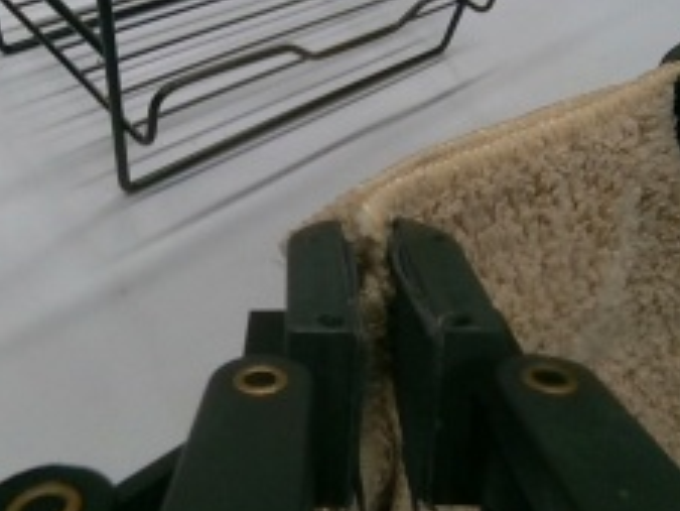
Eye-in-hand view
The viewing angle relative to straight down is 41°.
